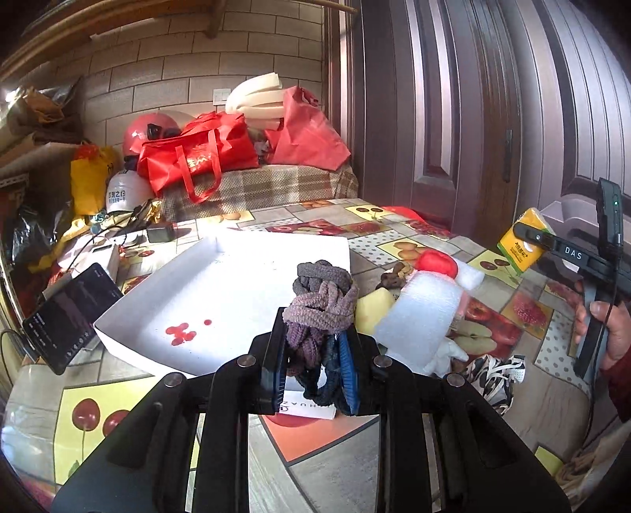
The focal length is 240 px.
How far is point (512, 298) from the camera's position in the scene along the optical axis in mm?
288

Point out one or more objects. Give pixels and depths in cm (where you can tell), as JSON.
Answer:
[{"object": "pack", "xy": [523, 247]}, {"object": "phone", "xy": [65, 316]}, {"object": "white shallow box", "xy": [237, 288], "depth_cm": 32.6}, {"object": "red plush apple", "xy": [436, 264], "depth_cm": 31.4}, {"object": "patterned cloth", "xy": [493, 373], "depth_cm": 14.5}, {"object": "white foam block", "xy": [418, 320], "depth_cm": 18.7}]

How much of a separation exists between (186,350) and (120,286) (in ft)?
0.758

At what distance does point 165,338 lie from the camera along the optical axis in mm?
223

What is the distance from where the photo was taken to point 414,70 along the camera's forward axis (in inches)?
28.37

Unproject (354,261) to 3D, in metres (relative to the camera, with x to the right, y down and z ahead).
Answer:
(0.075, 0.004, 0.423)

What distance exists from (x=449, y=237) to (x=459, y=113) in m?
0.520

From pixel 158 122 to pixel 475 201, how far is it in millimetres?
1159

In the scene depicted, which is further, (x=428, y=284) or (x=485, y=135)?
(x=485, y=135)

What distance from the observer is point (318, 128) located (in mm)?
804

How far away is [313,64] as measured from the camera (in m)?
0.995

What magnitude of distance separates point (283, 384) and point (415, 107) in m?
1.077

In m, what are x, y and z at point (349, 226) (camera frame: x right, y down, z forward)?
(0.091, -0.079, 0.588)

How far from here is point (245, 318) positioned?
268mm

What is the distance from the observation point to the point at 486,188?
1.703 ft

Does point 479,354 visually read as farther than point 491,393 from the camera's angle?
Yes

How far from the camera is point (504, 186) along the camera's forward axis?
18.37 inches

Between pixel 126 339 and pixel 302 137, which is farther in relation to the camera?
pixel 302 137
